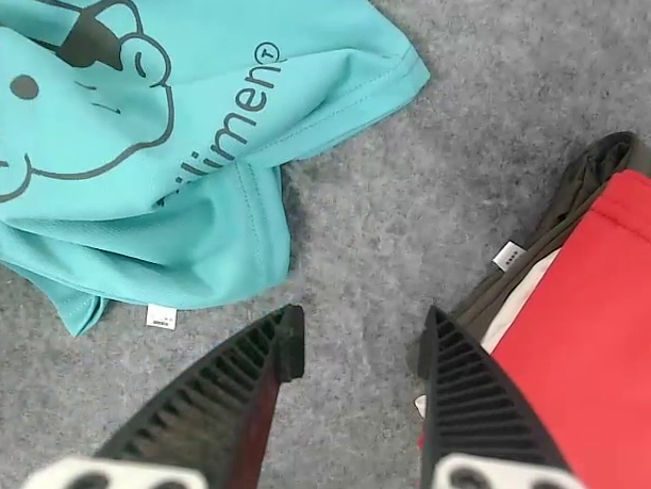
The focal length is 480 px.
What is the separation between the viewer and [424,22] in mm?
233

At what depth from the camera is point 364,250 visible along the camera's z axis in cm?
25.3

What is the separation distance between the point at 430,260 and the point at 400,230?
0.91 inches

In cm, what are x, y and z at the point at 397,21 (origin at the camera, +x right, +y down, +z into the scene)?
(3.5, -10.8, 23.2)

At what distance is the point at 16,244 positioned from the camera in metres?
0.23

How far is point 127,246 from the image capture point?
0.23 meters

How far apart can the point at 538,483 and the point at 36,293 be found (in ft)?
0.84

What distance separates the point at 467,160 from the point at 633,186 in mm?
80

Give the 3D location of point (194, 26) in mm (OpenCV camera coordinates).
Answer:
(-62, -103, 229)

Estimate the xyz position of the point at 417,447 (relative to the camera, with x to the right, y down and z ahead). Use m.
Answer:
(0.053, 0.117, 0.276)

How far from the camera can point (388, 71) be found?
9.02 inches

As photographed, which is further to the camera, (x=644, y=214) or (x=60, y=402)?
(x=60, y=402)

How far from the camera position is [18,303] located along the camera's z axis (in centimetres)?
25.4

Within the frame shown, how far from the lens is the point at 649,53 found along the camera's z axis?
0.784 ft

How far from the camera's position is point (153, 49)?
23.0 centimetres

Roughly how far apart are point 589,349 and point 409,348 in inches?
3.62

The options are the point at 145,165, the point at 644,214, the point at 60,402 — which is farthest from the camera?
the point at 60,402

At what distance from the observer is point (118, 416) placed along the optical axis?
26.8 centimetres

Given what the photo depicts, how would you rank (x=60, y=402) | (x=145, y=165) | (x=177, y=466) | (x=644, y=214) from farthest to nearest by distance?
(x=60, y=402), (x=145, y=165), (x=644, y=214), (x=177, y=466)

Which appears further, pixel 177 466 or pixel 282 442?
pixel 282 442

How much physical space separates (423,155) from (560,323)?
0.336ft

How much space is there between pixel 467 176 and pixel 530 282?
0.06 metres
